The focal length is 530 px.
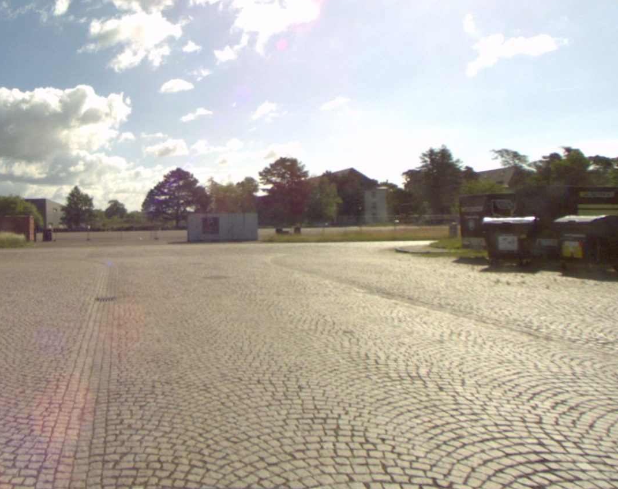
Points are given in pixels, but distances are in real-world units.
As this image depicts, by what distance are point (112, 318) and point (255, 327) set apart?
103 inches

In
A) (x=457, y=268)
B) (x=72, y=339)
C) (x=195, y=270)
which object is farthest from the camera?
(x=457, y=268)

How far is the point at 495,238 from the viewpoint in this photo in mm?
18162

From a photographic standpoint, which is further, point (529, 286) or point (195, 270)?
point (195, 270)

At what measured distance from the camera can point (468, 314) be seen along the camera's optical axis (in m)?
11.0

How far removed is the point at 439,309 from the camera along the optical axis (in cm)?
1165

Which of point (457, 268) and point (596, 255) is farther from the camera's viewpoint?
point (457, 268)

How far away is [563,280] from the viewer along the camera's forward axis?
16549mm

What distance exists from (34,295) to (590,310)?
11.0 meters

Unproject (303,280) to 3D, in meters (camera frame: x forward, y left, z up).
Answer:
(16.35, 0.41, -1.06)

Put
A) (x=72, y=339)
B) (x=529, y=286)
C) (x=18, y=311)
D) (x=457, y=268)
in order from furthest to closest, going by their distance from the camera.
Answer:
(x=457, y=268) > (x=529, y=286) > (x=18, y=311) > (x=72, y=339)

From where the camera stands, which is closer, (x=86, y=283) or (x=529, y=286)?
(x=86, y=283)

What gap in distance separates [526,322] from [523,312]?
1045mm

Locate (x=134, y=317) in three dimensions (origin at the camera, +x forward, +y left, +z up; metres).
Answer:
(9.29, 3.24, -1.37)

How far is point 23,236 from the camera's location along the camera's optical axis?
39337 millimetres

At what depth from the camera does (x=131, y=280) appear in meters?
14.9

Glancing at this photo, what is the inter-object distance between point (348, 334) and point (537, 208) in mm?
13454

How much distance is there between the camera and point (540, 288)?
14656 millimetres

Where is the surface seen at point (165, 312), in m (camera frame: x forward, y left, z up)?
(9.83, 2.79, -1.31)

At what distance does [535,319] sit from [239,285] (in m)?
6.38

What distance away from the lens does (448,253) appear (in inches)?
1091

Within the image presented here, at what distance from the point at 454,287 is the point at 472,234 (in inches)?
308

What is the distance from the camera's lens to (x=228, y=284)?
14171mm
